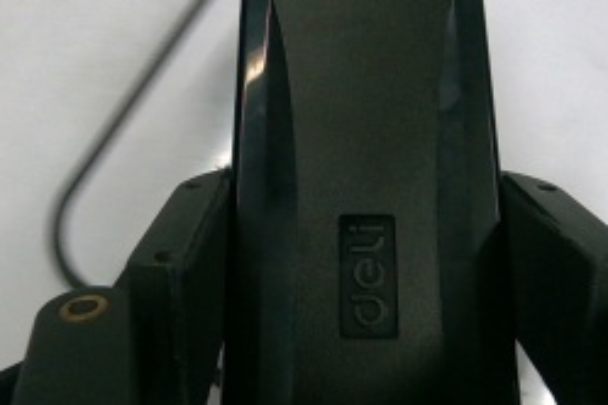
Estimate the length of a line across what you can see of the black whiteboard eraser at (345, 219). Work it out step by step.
Real span ≈ 4.2 cm
Edges: (233, 219), (499, 219)
Span in the image = 499 - 233 = 266 px
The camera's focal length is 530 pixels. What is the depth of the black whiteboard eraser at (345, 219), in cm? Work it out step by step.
Distance = focal length × real span / span in the image = 530 × 4.2 / 266 = 8.4 cm
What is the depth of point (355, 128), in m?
0.086
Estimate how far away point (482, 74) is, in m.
0.090
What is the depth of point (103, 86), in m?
0.143
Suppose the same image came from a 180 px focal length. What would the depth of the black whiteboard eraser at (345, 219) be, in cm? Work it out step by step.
Distance = focal length × real span / span in the image = 180 × 4.2 / 266 = 2.8 cm
